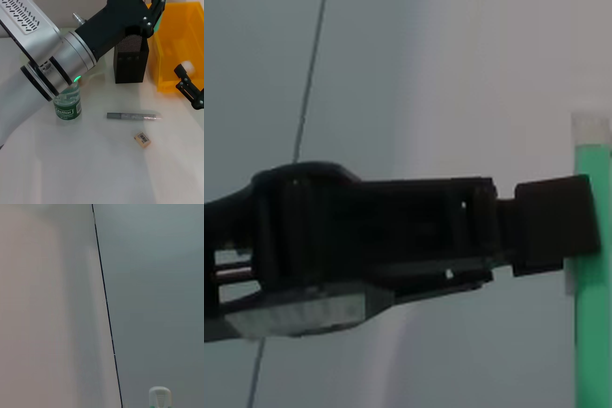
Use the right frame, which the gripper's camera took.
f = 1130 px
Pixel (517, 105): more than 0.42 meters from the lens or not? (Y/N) Y
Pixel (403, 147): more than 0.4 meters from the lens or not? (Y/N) Y
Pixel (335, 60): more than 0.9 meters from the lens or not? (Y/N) N
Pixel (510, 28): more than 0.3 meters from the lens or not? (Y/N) Y
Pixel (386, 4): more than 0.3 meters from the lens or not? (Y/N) Y
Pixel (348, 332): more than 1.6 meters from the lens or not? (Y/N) N
